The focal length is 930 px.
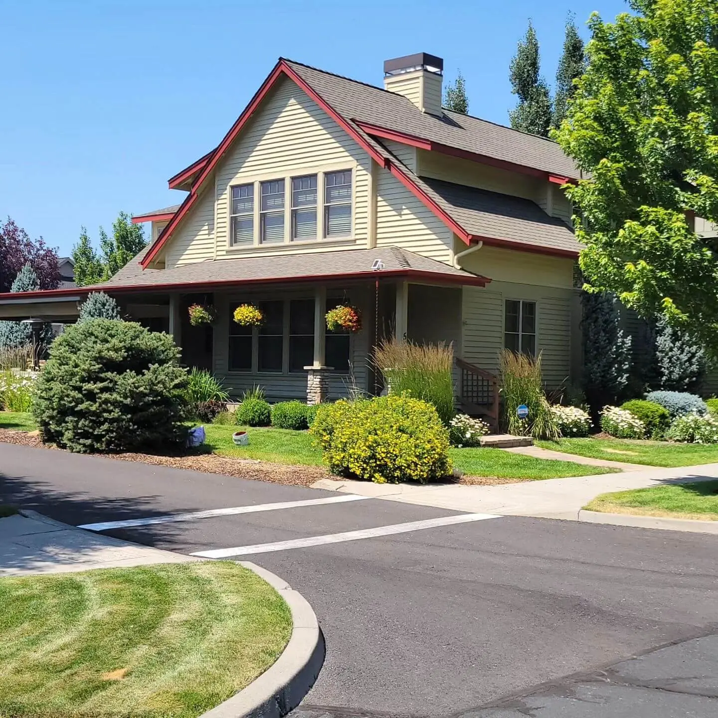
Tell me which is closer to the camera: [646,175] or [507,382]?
[646,175]

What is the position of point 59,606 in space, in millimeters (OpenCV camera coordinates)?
(-2091, 1722, 6496)

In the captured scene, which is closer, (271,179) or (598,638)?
(598,638)

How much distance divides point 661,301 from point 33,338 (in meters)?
25.0

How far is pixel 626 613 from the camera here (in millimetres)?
7148

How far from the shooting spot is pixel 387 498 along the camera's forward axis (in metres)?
13.0

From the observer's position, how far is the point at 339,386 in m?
22.1

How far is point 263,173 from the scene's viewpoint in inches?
934

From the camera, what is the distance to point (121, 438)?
16594 mm

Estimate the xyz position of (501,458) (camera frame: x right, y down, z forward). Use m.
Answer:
(2.52, 1.77, 16.48)

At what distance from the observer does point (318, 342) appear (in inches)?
814

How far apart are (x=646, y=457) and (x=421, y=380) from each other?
4.62 meters

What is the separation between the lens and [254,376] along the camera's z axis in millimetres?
23688

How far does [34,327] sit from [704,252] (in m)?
26.1

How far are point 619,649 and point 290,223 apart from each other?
712 inches

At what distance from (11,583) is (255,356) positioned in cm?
1670

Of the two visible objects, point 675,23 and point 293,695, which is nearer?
point 293,695

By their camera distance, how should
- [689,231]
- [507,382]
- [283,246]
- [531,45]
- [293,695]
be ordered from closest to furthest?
[293,695] < [689,231] < [507,382] < [283,246] < [531,45]

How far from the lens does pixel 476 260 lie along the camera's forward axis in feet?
67.8

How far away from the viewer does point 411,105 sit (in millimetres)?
25375

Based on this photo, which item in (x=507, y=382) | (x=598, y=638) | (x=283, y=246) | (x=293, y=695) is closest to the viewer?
(x=293, y=695)

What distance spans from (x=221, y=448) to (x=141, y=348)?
236 cm

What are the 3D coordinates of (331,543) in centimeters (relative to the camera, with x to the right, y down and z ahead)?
(-29, 193, 976)
